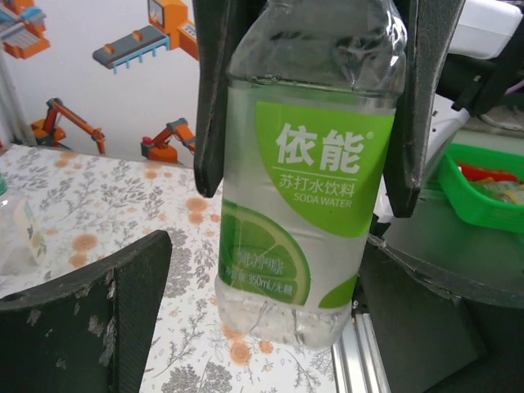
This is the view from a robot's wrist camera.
[request] Give me the width of the green label at (322, 155), please. (in centimetres) A rough figure will do.
[reply] Somewhere near 4 cm.
[request] Which is more close to camera, the green label at (322, 155) or the green basket?
[reply] Going with the green label.
[request] How far do you reckon the green label at (322, 155) is from the green basket at (477, 209) in centimetres? A rough figure will do.
[reply] Best guess: 77 cm.
